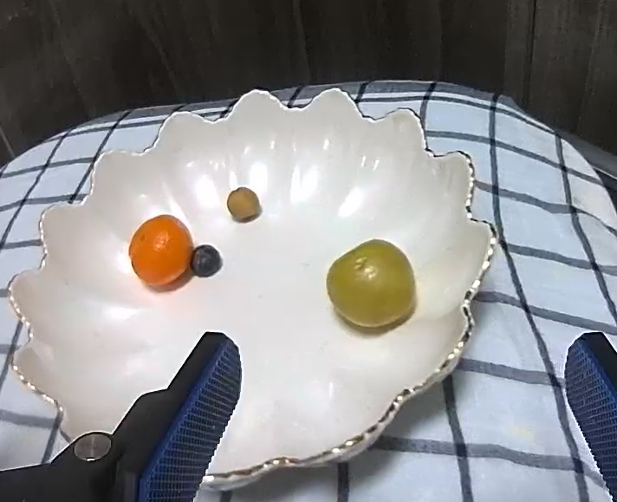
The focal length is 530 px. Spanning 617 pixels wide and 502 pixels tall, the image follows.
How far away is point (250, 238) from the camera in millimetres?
372

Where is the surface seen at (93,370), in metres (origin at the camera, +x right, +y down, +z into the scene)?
(-0.130, 0.073, 0.298)

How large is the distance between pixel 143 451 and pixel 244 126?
0.329 metres

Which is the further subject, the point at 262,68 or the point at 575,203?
the point at 262,68

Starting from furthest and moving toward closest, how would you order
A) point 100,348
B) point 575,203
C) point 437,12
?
point 437,12
point 575,203
point 100,348

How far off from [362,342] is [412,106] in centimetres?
24.4

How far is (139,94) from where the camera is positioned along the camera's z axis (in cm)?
63.8

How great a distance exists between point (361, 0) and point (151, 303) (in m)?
0.449

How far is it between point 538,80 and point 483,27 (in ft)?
0.253

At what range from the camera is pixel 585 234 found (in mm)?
317

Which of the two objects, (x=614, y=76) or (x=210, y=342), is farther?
(x=614, y=76)

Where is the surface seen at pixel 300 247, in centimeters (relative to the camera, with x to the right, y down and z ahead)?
(-0.6, -0.2, 35.9)

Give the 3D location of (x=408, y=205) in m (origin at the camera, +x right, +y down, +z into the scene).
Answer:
(0.063, -0.028, 0.333)

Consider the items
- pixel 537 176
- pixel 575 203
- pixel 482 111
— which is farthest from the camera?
pixel 482 111

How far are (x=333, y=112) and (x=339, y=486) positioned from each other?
0.805 feet

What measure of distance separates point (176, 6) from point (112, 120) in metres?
0.182

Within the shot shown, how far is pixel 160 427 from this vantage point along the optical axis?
0.295ft

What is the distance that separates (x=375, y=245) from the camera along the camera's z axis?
284 mm

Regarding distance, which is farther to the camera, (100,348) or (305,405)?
(100,348)

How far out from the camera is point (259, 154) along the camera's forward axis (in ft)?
1.271

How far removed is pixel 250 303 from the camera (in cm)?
33.4

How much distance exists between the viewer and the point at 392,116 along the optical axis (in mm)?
343

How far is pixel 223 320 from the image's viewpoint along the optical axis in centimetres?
32.8
